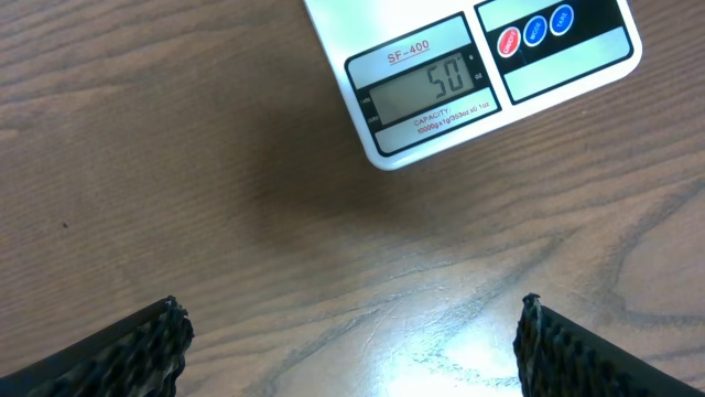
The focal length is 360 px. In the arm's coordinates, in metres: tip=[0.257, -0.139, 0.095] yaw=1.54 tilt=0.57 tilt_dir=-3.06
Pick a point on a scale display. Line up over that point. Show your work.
Scale display: pixel (452, 67)
Spot straight below the gripper: (363, 280)
Offset right in the picture ≈ 0.046 m
Offset up in the picture ≈ 0.110 m
Picture right, in the arm's axes = (cos(yaw), sin(yaw)) = (cos(1.54), sin(1.54)) = (0.031, 1.000)
Picture up, in the arm's axes = (-sin(yaw), cos(yaw)) = (-1.000, 0.031)
Move = offset right · picture right + offset up · picture up = 0.046 · (0.031, 1.000) + 0.110 · (-1.000, 0.031) = (-0.109, 0.049) m
New position = tip + move = (0.257, -0.139) + (-0.109, 0.049) = (0.148, -0.090) m
Length of the move = √((-0.109)² + 0.049²) = 0.120 m
Already lined up (within 0.02 m)? 0.120 ≥ 0.02, so no
